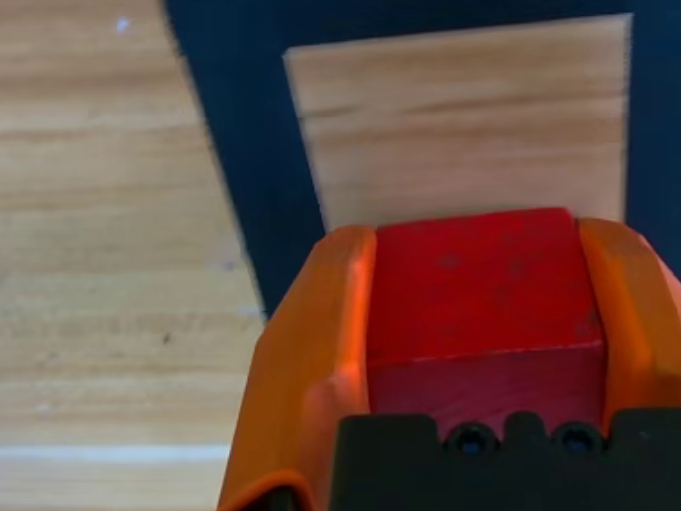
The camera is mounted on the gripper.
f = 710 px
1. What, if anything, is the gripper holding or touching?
The gripper has a red block between its fingers.
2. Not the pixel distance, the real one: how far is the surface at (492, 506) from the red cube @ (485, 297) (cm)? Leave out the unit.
5.7
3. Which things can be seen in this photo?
The photo shows a red block, orange gripper fingers, a black gripper part, a light wooden surface and a dark blue border around a patch of wood.
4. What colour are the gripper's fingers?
The gripper's fingers are orange.
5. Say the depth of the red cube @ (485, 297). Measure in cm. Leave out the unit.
12.3
